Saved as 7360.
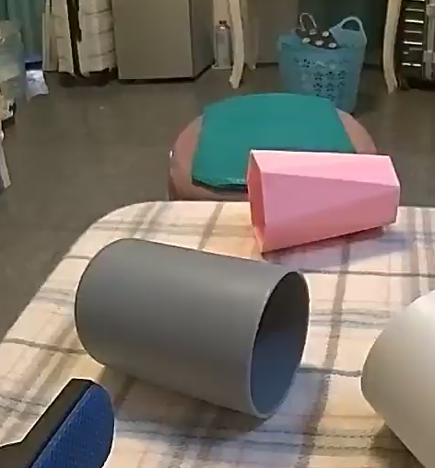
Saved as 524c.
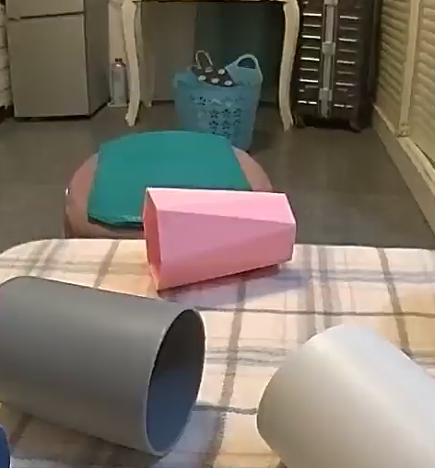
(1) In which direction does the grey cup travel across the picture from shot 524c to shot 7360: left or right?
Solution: right
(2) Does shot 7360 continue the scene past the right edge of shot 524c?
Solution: no
